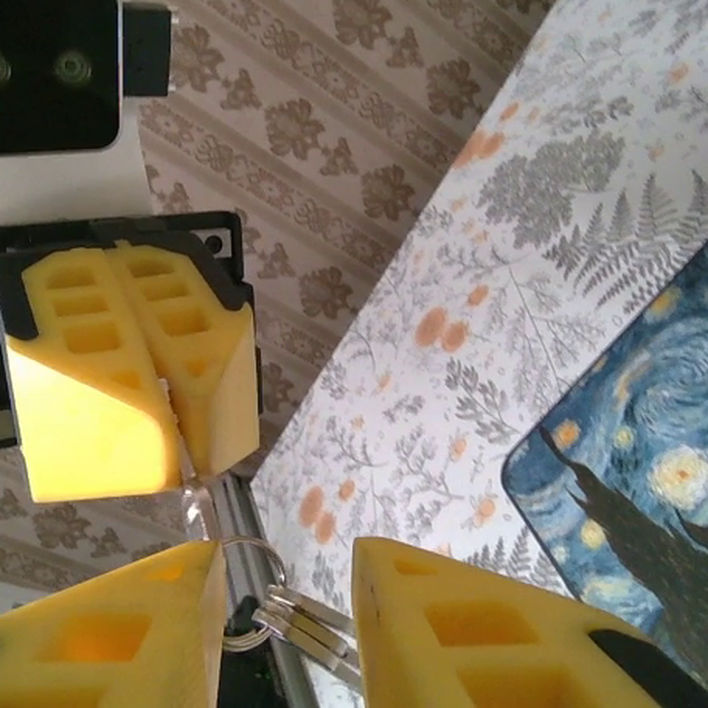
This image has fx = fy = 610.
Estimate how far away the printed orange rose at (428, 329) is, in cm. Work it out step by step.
Physical span ≈ 3.9 cm
Edge pixels: (418, 345), (442, 309)
Span in pixels = √((442 - 418)² + (345 - 309)²) = 43 px
Distance from the camera = focal length · physical span / span in pixels = 610 · 3.9 / 43 = 55.3 cm
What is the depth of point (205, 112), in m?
0.663
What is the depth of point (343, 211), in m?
0.729
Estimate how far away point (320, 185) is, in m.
0.714
